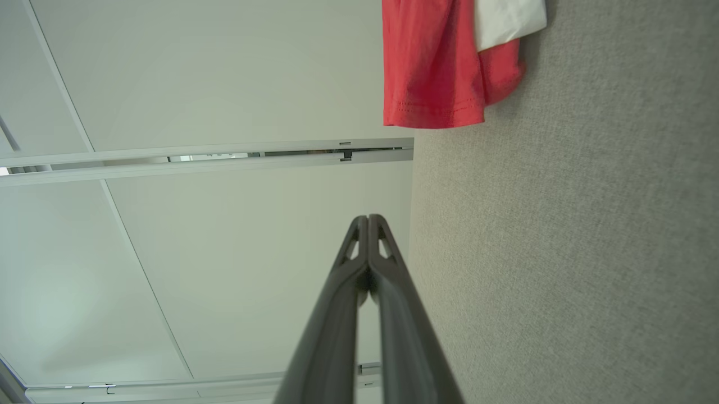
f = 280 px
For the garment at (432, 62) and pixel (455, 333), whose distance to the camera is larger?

pixel (455, 333)

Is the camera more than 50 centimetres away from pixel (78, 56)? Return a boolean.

true

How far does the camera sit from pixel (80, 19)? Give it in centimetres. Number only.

67.0

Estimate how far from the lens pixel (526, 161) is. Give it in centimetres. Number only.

20.1

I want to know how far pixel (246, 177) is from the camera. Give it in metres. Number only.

0.873

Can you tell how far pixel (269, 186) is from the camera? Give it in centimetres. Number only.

89.8

